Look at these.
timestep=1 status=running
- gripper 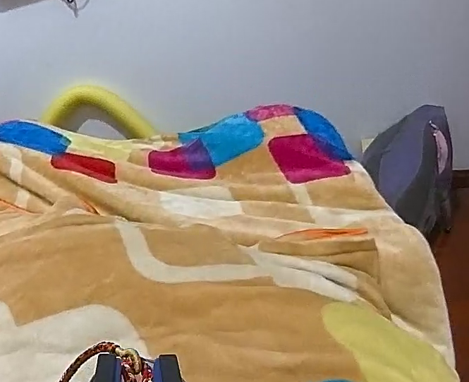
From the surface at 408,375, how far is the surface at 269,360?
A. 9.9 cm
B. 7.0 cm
A
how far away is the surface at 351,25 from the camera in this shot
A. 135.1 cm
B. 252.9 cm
A
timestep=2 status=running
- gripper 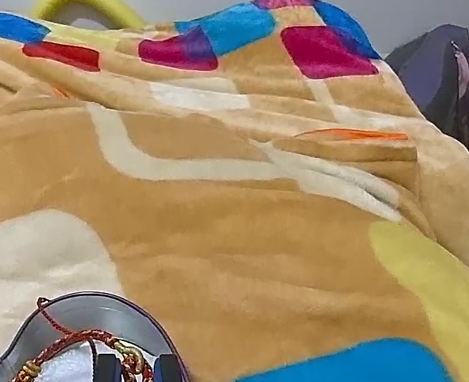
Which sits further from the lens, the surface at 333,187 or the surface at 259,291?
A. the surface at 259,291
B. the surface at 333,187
B
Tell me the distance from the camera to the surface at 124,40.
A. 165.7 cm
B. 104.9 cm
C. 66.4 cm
C
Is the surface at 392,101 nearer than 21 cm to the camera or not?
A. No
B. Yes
A
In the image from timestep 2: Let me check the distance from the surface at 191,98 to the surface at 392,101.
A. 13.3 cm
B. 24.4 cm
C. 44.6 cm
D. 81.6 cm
B
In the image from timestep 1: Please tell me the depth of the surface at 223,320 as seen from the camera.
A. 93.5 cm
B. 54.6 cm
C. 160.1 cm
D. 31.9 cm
D
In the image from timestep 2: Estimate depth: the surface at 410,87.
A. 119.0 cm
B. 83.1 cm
A
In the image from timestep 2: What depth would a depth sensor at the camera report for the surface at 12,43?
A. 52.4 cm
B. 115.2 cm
A
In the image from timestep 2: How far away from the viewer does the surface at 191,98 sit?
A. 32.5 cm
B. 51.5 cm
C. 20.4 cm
B
